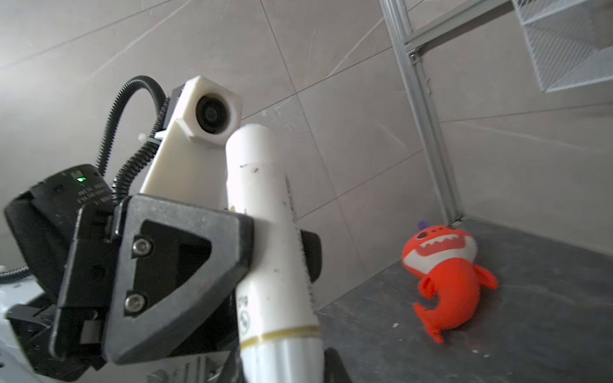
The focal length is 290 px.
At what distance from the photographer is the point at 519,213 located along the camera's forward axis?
644 mm

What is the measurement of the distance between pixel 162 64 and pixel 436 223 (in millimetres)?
763

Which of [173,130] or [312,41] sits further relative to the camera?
[312,41]

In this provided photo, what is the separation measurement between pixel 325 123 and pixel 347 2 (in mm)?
260

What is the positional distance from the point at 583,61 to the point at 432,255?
32.4 cm

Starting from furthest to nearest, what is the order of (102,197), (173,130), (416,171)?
(416,171) > (102,197) > (173,130)

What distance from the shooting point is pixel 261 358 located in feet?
0.255

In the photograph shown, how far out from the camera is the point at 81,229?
12.8cm

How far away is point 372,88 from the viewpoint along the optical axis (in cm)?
72.2

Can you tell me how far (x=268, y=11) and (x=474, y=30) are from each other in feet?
1.343

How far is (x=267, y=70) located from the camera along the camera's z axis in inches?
25.36

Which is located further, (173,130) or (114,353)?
(173,130)

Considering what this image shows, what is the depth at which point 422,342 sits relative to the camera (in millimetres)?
477

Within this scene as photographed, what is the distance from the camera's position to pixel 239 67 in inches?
24.63

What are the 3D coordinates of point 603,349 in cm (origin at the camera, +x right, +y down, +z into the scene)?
(36.1, 18.0, 37.9)

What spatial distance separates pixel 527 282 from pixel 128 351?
596mm

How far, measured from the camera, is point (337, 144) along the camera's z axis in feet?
2.335

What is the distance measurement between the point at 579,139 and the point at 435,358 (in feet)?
1.293

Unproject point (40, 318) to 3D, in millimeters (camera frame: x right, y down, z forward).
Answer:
(-201, 90, 205)

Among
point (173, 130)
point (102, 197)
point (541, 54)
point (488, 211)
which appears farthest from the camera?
point (488, 211)

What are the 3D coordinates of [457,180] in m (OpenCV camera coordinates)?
(0.383, -0.027, 0.774)

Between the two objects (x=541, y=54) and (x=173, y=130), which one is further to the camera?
(x=541, y=54)

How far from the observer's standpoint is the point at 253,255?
0.089 m
